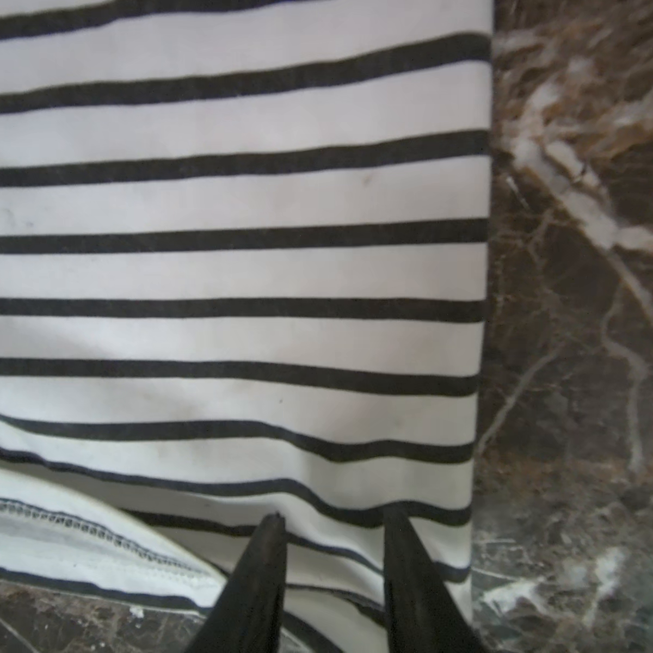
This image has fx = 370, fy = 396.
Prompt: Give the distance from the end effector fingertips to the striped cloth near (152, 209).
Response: 9.3 cm

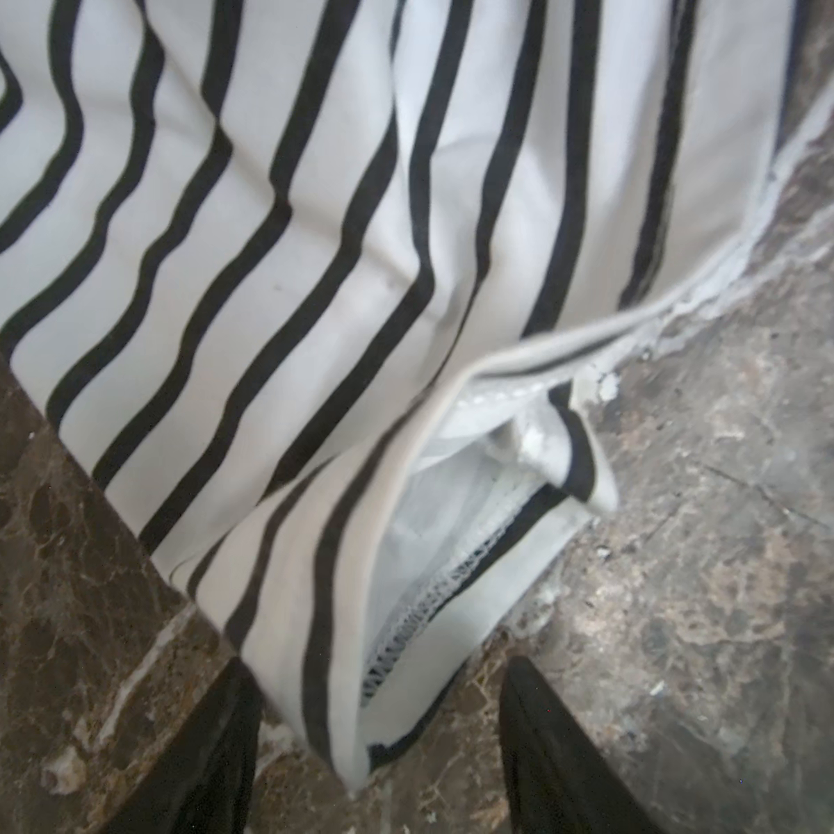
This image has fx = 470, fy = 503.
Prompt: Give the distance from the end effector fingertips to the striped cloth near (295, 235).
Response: 9.7 cm

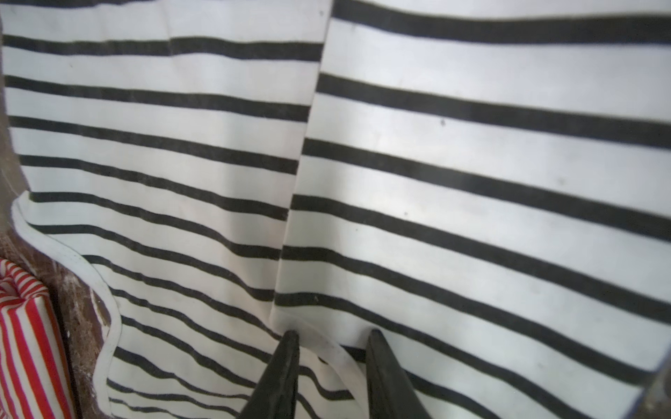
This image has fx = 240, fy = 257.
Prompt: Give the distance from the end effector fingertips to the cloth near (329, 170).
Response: 6.5 cm

